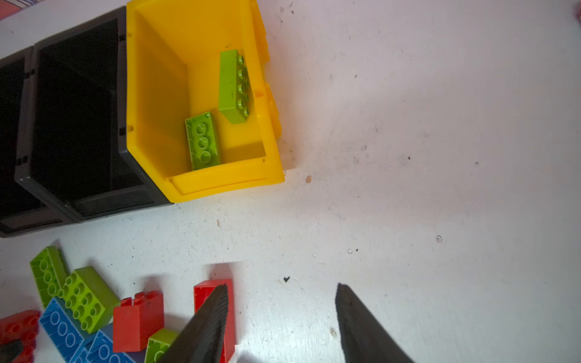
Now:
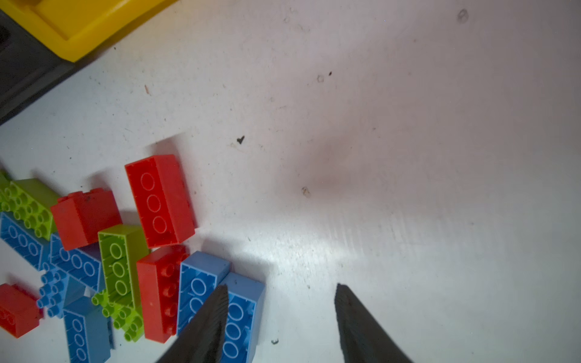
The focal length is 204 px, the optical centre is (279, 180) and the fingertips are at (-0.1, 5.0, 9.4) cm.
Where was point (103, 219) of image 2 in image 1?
[153, 323]
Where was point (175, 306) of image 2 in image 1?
out of view
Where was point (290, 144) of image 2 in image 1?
[324, 292]
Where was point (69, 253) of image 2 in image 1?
[111, 352]
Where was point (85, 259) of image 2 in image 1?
[123, 360]
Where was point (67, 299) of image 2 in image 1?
out of view
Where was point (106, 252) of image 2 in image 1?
[149, 359]
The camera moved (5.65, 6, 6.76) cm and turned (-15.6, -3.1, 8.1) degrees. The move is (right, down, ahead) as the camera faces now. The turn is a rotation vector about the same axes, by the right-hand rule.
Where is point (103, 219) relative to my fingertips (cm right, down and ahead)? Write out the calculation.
Match in image 1: (153, 323)
Lens distortion: small
With the camera's turn undone = (153, 323) rotated by (15.6, 3.1, -8.1) degrees = (198, 262)
Disparity in x = 198 - 103 = 95 px
Pixels from centre = 198 - 279 = -81 px
Depth = (focal length * move right - pixels from centre * move ahead) / disparity = (204 * 5.65 - (-81) * 6.76) / 95 = (1152.6 - (-547.56)) / 95 = 1700.16 / 95 = 17.9 cm
Right of the camera ~ -15.4 cm
Down from the camera ~ 3.2 cm
From the fingertips = (right, down, depth) - fingertips = (-15.4, 3.2, 17.9) - (-0.1, 5.0, 9.4) = (-15.3, -1.8, 8.5) cm
Is that point where the fingertips would close? no
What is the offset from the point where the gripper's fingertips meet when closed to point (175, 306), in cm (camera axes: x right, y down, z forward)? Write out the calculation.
Match in image 1: out of view, so can't triangulate
Depth ~ 16.3 cm
Right of the camera ~ -8.3 cm
Down from the camera ~ 9.5 cm
From the fingertips = (right, down, depth) - fingertips = (-8.3, 9.5, 16.3) - (-0.1, 5.0, 9.4) = (-8.2, 4.5, 6.9) cm
Is that point where the fingertips would close? no
